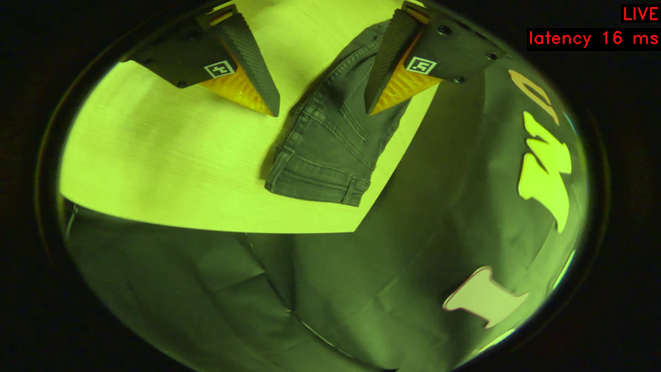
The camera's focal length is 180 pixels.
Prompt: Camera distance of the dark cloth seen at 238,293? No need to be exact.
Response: 45 centimetres

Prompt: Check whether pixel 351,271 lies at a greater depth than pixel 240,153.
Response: yes

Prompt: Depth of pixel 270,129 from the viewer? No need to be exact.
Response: 15 centimetres

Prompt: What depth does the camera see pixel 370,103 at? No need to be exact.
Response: 12 centimetres

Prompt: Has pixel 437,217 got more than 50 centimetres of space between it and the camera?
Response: no

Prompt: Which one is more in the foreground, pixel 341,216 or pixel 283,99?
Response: pixel 283,99

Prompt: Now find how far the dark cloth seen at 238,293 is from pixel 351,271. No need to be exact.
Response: 41 centimetres

